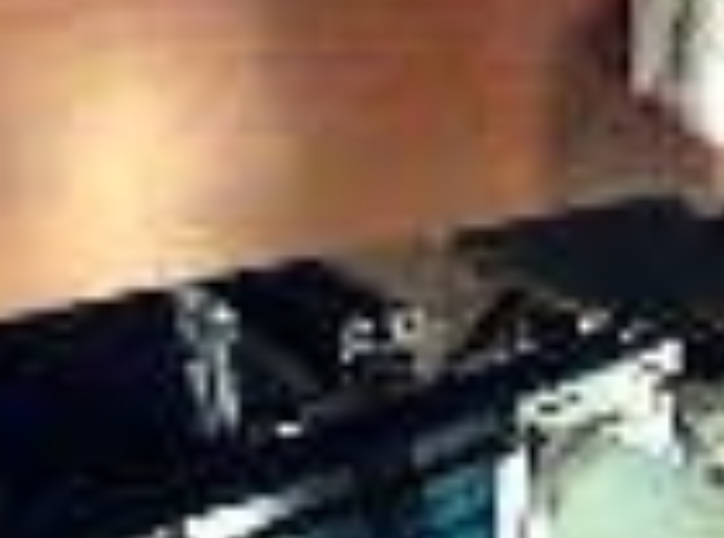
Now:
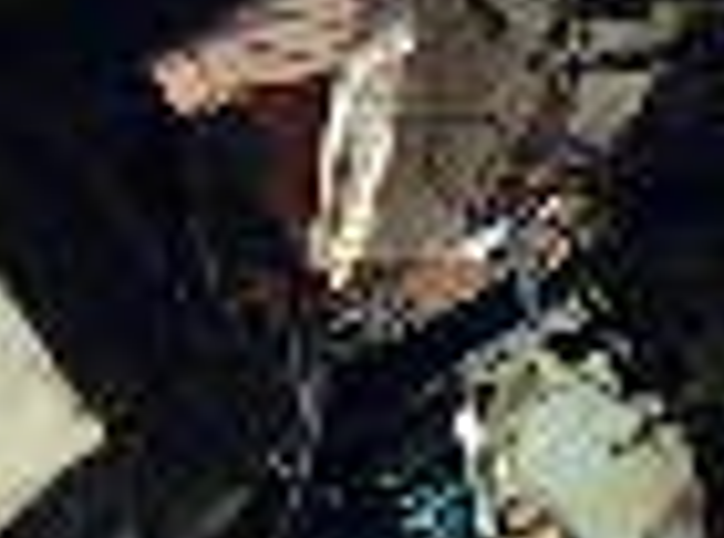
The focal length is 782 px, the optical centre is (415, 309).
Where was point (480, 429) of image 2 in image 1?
[529, 483]
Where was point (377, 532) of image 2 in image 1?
out of view
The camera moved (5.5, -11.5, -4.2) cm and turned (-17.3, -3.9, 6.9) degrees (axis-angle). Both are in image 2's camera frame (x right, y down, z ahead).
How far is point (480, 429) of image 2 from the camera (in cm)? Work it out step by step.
Match in image 1: (529, 483)
Lens distortion: small
Without the rotation = (529, 483) rotated by (17.3, 3.9, -6.9) degrees = (588, 227)
Shift in y = 227 - 429 = -202 px
Pixels from centre = 227 - 309 = -82 px
Depth = (focal length · move down - pixels from centre · move ahead) / shift = (782 · (-11.5) - (-82) · (-4.2)) / (-202) = (-8993 - 344.4) / (-202) = -9337.4 / (-202) = 46.2 cm
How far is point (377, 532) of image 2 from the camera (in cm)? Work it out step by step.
Match in image 1: out of view, so can't triangulate
Estimated depth ≈ 47.1 cm
